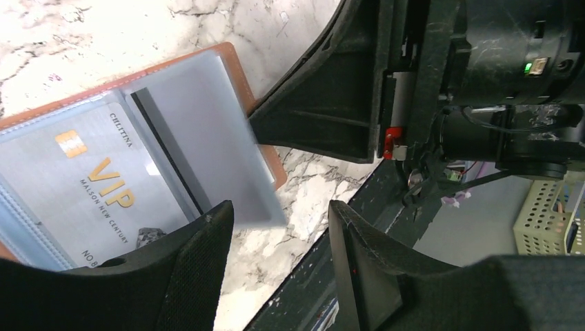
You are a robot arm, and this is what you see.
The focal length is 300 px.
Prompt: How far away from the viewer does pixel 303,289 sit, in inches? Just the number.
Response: 10.0

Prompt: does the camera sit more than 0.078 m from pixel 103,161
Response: yes

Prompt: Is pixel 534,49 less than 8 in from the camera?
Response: yes

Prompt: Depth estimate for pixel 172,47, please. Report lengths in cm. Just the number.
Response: 17.1

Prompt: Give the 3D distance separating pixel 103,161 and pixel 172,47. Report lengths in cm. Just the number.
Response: 7.5

